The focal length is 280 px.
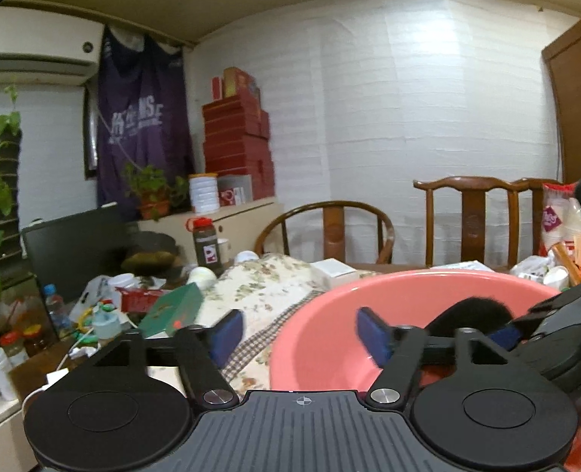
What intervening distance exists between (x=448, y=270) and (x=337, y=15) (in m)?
1.673

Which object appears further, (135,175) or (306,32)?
(306,32)

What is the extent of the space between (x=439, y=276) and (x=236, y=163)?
4.028 feet

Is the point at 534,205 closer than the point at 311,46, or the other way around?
the point at 534,205

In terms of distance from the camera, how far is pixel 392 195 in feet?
4.833

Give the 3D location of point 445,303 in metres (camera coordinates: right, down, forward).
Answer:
(0.234, 0.101, 0.374)

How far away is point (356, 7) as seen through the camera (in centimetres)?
126.0

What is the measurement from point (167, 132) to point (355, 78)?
115.3 centimetres

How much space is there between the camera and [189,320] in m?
0.410

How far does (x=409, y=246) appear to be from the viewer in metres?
1.492

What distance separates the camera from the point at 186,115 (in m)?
1.690

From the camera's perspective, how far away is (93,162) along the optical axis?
1242 mm

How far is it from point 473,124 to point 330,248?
1057 mm

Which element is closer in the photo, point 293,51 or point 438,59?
point 438,59

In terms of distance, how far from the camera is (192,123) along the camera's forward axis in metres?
1.754

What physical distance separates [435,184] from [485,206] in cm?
23.5

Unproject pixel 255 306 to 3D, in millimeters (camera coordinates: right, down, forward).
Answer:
(-65, 128, 506)

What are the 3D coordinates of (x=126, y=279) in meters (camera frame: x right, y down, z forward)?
(-0.401, 0.103, 0.603)

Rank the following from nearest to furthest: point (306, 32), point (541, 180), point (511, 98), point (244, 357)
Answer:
point (244, 357) < point (541, 180) < point (511, 98) < point (306, 32)

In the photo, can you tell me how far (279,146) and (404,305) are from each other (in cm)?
145.8

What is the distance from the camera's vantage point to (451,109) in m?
1.215

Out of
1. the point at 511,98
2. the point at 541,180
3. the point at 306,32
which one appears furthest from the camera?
the point at 306,32

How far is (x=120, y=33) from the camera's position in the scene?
3.541 feet
